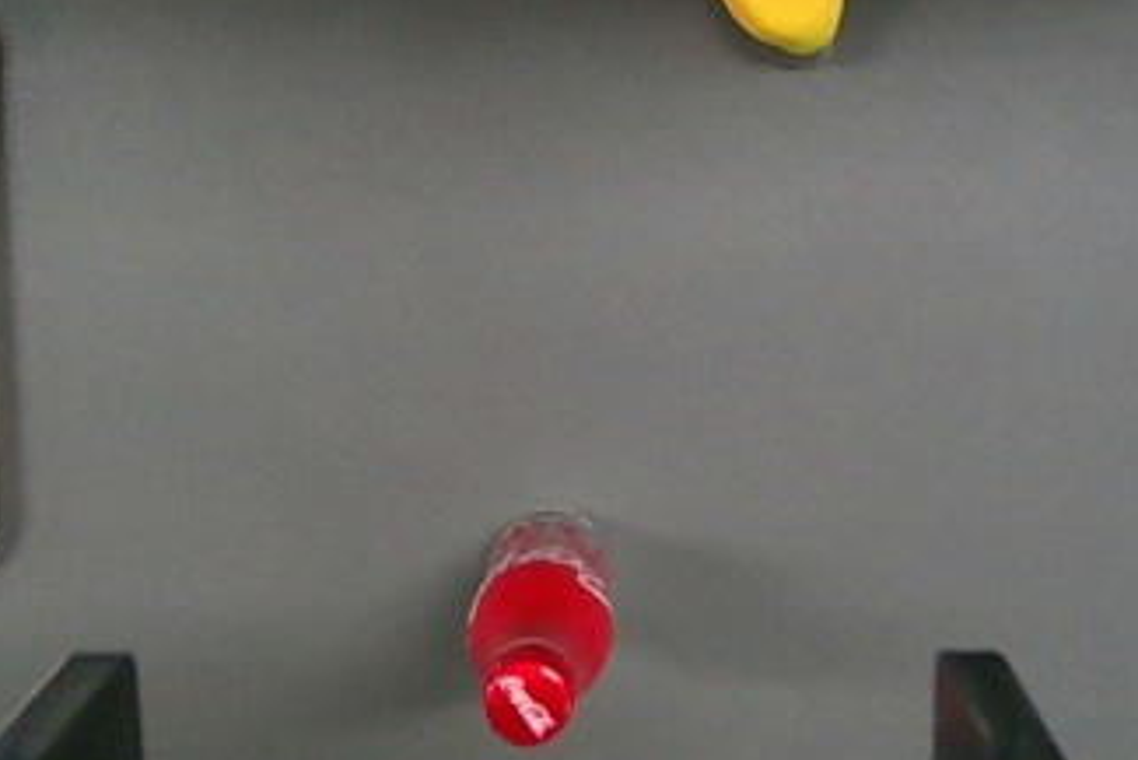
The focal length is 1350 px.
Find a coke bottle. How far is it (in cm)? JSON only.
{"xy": [533, 628], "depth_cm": 44.5}
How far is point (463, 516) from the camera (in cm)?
59.1
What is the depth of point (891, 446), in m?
0.594
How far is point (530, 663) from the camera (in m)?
0.414
